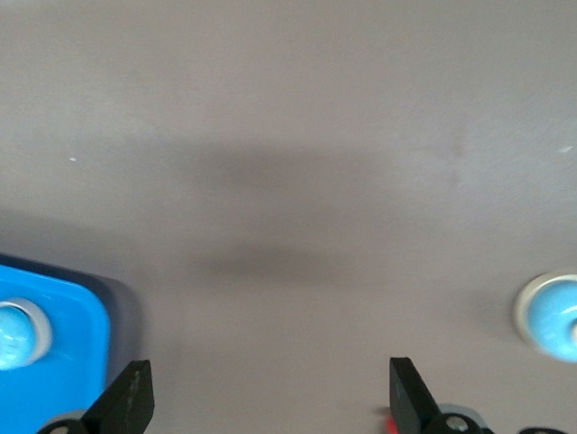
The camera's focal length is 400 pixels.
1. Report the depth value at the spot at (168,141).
It's 349 mm away.
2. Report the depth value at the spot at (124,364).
It's 383 mm away.
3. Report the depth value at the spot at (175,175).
It's 351 mm away.
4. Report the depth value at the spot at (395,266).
It's 324 mm away.
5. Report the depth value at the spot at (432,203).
It's 313 mm away.
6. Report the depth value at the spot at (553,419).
It's 315 mm away.
